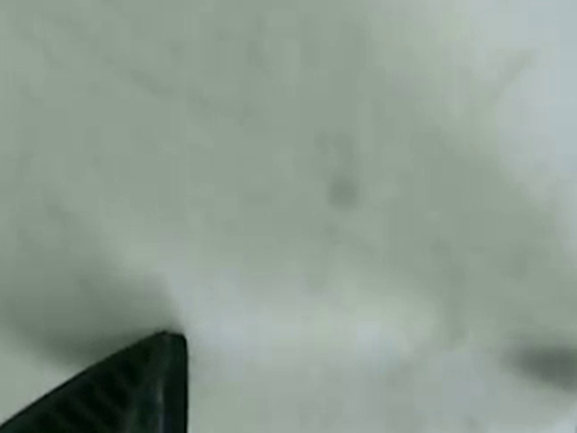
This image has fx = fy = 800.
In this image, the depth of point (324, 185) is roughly 0.114 m.
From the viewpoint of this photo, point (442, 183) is 0.114 m away.
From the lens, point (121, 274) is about 0.118 m away.
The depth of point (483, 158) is 0.113 m.
